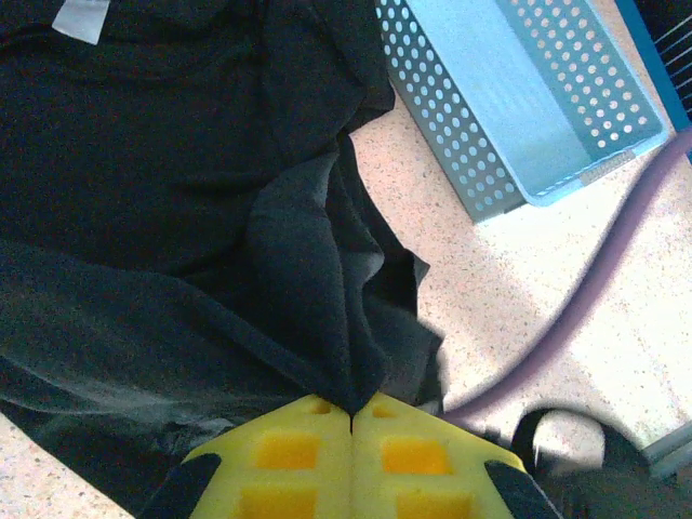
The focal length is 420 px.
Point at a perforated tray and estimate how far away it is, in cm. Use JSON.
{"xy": [524, 100], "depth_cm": 47.6}
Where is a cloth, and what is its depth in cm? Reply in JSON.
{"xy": [205, 269], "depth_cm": 30.4}
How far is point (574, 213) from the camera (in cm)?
46.1
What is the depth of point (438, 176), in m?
0.419
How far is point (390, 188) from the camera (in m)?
0.400
